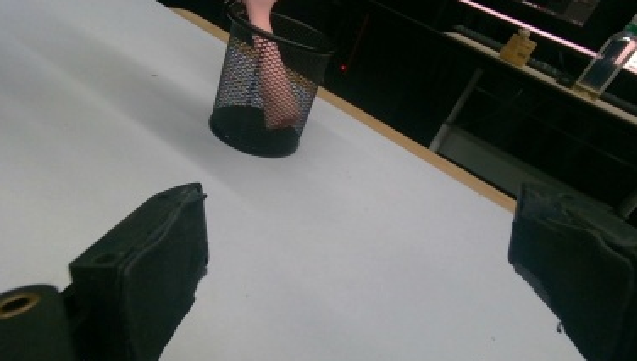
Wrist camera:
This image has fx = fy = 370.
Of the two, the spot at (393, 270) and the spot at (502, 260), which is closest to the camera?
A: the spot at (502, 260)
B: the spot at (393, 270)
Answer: B
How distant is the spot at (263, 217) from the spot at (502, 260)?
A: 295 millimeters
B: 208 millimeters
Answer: B
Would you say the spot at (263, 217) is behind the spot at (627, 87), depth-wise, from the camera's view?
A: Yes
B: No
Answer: B
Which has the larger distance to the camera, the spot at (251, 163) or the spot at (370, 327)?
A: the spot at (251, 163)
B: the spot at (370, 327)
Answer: A
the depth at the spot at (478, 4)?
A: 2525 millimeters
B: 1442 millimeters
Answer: B
